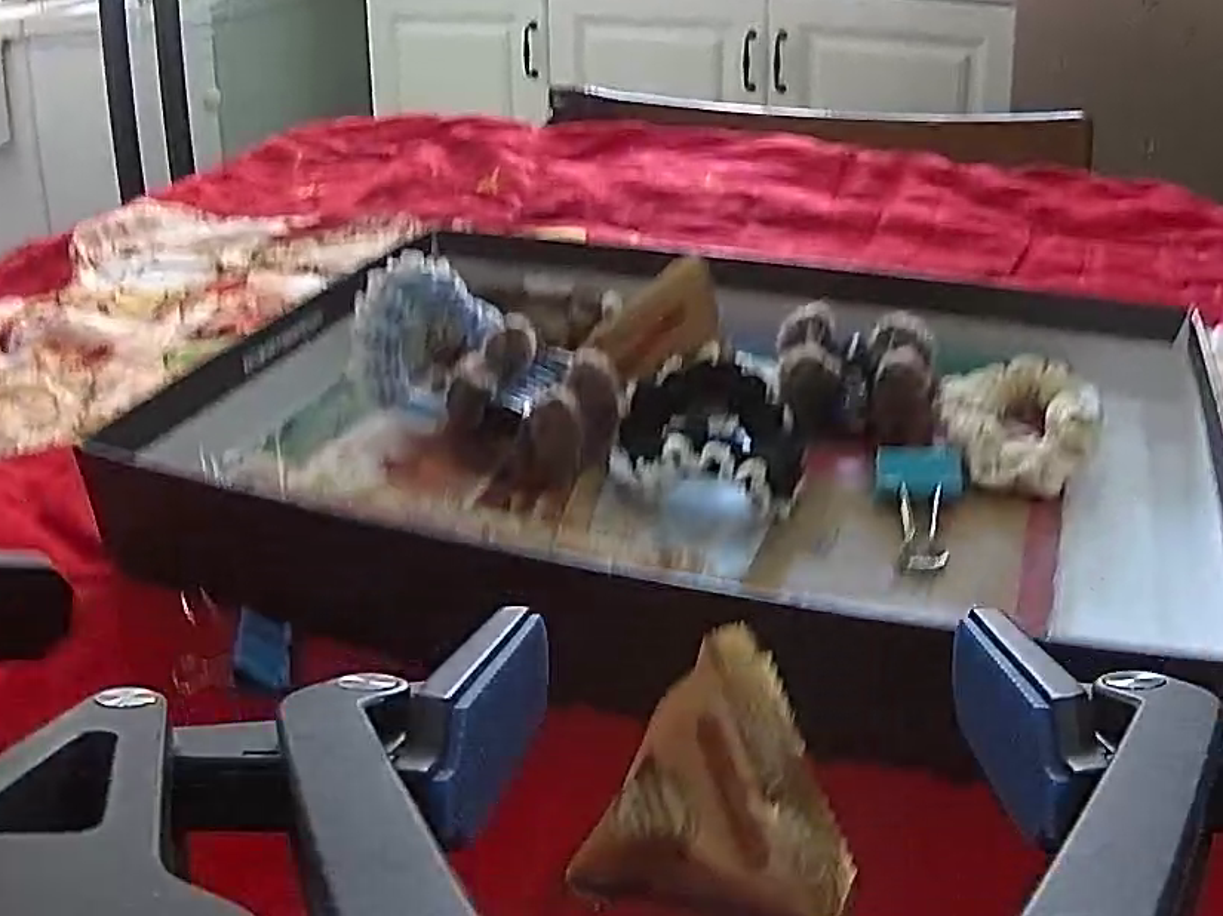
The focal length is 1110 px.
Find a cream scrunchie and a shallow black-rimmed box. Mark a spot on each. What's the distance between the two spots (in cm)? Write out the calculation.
Cream scrunchie: at (986, 408), depth ≈ 35.8 cm
Shallow black-rimmed box: at (1151, 581), depth ≈ 29.1 cm
Difference across the image ≈ 5.8 cm
Depth difference = 35.8 − 29.1 = 6.7 cm
Distance = √(difference across the image² + depth difference²) = √(5.8² + 6.7²) = 8.9 cm
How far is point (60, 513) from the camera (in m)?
0.321
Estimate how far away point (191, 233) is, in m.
0.595
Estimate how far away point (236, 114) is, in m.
2.061
